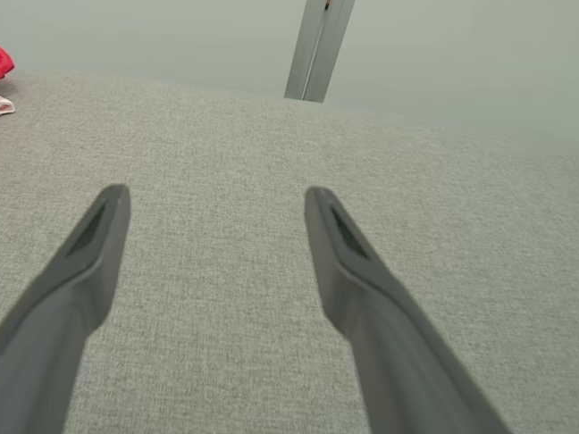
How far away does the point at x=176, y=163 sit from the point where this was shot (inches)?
around 12 inches

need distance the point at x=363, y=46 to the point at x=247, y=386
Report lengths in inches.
around 26 inches

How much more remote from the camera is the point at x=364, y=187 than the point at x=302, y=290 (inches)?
around 3 inches

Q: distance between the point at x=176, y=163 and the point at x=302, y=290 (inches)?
around 5 inches

